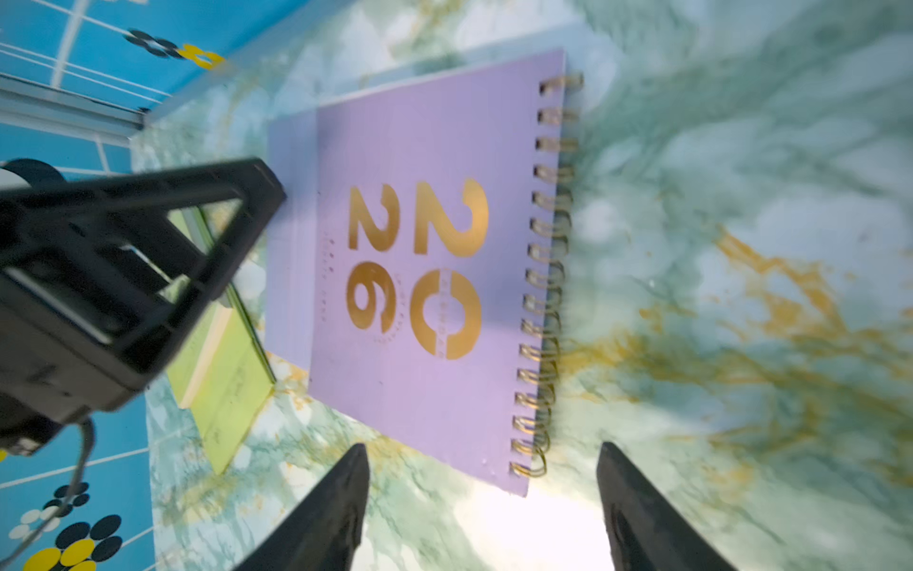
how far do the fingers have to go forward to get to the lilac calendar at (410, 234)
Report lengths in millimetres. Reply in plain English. In the pointing direction, the distance still to close between the jaws and the lilac calendar at (410, 234) is 79 millimetres.
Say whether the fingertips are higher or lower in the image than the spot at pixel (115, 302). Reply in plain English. The fingertips are lower in the image.
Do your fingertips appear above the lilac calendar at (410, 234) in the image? No.
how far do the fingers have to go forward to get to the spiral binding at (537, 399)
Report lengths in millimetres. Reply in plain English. In the pointing direction, the distance still to close between the jaws and the spiral binding at (537, 399) is 32 millimetres.
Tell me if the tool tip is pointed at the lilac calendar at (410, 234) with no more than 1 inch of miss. No
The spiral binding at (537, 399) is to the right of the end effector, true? Yes
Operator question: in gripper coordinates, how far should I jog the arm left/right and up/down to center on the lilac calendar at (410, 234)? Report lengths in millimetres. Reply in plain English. To line the gripper up with the lilac calendar at (410, 234) in its own frame, it should move 31 millimetres to the left and 39 millimetres up.
